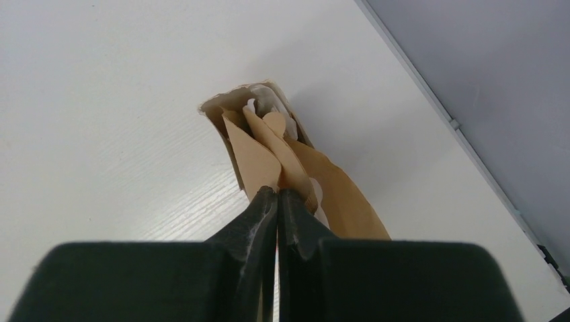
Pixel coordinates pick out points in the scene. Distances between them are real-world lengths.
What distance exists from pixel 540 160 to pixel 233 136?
1.059 ft

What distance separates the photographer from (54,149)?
340 millimetres

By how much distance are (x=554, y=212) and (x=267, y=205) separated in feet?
1.174

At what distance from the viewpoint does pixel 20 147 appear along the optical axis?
341mm

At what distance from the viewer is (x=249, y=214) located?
106 mm

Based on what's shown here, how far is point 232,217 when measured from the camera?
0.331 metres

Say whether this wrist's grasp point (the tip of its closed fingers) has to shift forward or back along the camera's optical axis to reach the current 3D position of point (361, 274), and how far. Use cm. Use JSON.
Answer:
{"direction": "back", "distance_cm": 11.8}

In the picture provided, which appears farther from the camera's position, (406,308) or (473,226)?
(473,226)

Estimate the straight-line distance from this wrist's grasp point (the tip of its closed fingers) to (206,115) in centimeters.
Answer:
8.4

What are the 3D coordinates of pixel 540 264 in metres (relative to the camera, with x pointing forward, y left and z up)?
(0.323, -0.290, -0.118)

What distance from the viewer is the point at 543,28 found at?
0.724 feet

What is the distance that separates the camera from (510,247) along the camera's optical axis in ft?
1.064

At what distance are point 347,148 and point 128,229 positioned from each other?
0.270 m

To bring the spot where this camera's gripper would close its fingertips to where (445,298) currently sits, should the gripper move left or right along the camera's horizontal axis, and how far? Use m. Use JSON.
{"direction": "right", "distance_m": 0.019}

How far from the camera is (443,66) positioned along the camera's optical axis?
33.7 centimetres

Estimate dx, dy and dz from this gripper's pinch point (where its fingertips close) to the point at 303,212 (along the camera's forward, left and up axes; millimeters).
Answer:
(-41, -10, -2)

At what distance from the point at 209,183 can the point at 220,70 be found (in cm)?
13.3

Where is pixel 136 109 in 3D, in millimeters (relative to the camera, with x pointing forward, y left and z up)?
(341, 173, 60)

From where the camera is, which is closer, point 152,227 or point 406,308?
point 406,308

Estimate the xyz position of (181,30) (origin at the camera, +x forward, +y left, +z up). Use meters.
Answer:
(0.346, 0.122, 0.155)

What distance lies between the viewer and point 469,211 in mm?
327

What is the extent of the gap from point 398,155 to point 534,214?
0.167m

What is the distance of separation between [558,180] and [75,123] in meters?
0.533

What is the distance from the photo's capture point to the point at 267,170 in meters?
0.151
